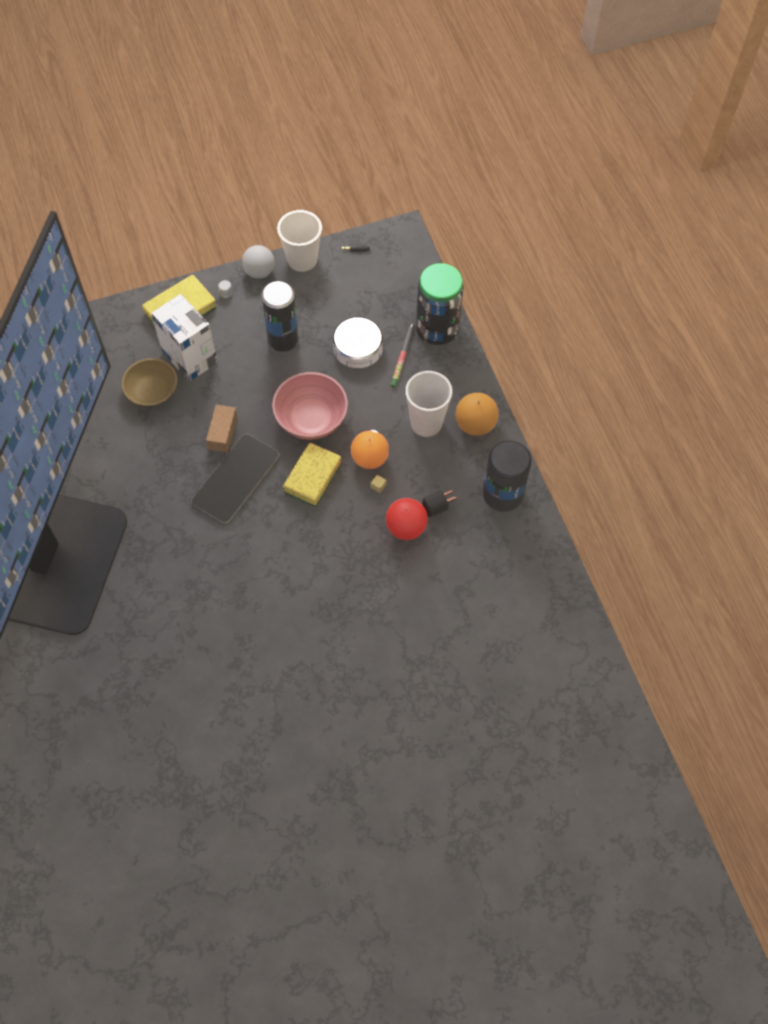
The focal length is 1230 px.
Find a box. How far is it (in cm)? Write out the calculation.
Location: (185, 337)
Edge pixels: (164, 305), (207, 369)
Apparent size = √((207 − 164)² + (369 − 305)²) = 77 px
Actual size ≈ 13.2 cm
Distance = focal length × actual size / apparent size = 1230 × 13.2 / 77 = 210.9 cm
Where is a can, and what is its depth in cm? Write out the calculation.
Location: (280, 316)
Edge pixels: (265, 318), (295, 315)
Apparent size = √((295 − 265)² + (318 − 315)²) = 30 px
Actual size ≈ 5.1 cm
Distance = focal length × actual size / apparent size = 1230 × 5.1 / 30 = 209.1 cm
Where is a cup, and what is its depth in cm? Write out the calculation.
Location: (300, 239)
Edge pixels: (299, 210), (299, 270)
Apparent size = 270 − 210 = 60 px
Actual size ≈ 10.2 cm
Distance = focal length × actual size / apparent size = 1230 × 10.2 / 60 = 209.1 cm
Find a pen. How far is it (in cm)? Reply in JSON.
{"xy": [402, 356], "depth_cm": 209.0}
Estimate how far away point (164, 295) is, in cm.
212.1
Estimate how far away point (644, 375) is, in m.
2.858
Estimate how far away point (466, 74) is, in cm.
327.0
